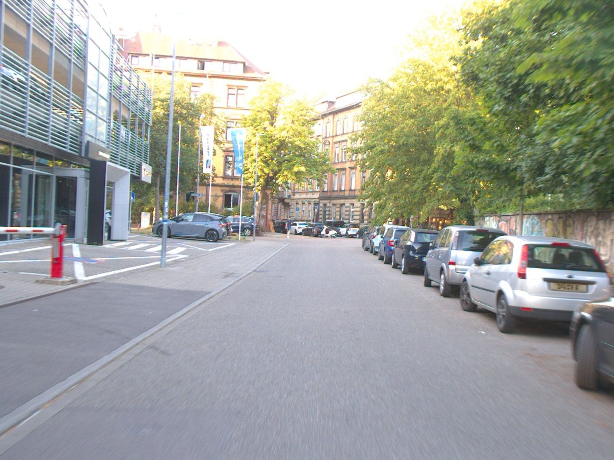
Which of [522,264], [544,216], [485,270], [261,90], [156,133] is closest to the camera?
[522,264]

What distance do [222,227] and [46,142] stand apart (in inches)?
668

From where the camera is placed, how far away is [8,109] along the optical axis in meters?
19.4

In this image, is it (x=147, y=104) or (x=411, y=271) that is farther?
(x=147, y=104)

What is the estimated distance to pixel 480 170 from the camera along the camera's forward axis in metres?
20.4

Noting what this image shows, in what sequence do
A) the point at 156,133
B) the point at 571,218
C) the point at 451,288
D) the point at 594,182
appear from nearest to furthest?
1. the point at 594,182
2. the point at 451,288
3. the point at 571,218
4. the point at 156,133

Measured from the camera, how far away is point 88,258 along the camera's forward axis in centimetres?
1929

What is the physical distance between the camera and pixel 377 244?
109ft

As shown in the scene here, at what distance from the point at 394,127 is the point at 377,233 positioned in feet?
17.5

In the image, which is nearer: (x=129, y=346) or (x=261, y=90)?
(x=129, y=346)

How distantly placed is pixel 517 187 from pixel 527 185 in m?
0.29

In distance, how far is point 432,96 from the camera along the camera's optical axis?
3133 cm

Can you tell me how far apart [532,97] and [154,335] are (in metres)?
10.3

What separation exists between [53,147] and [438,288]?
15985 millimetres

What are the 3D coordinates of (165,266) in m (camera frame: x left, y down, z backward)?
(4.13, 1.00, -19.07)

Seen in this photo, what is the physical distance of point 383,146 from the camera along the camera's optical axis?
103 ft

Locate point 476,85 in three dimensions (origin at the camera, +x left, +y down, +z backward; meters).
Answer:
(-4.63, -3.78, -17.42)

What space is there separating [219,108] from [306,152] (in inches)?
604

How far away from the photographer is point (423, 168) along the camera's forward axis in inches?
1257

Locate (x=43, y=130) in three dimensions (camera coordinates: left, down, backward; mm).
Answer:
(9444, -3422, -23662)

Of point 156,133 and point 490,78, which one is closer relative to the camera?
point 490,78

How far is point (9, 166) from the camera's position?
68.0 feet

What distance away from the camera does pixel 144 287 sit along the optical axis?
45.4 feet
